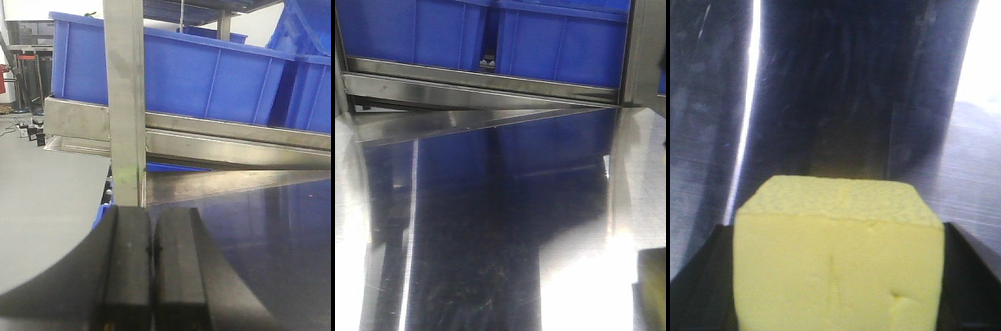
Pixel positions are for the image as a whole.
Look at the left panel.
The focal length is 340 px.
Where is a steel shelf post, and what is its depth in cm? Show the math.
Location: (125, 103)
Opposite edges: (108, 104), (143, 102)
Size in the image = sqrt((143 - 108)^2 + (104 - 102)^2) = 35 px
Physical size: about 6.2 cm
Distance = focal length * physical size / size in the image = 340 * 6.2 / 35 = 60.2 cm
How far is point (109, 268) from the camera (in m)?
0.08
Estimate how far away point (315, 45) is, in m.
0.67
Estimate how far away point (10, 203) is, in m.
2.08
